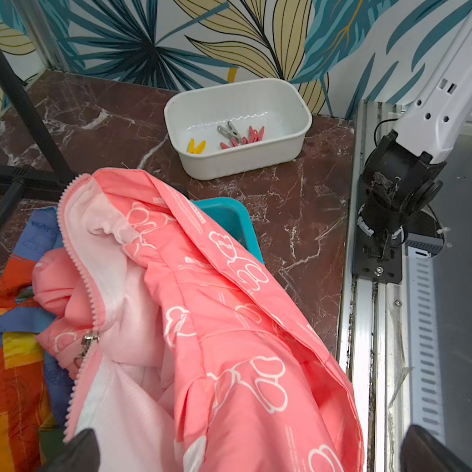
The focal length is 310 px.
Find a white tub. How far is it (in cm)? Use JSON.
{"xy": [240, 166], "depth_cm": 53.4}
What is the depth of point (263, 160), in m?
0.540
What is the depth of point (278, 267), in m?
0.464
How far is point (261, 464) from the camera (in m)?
0.155
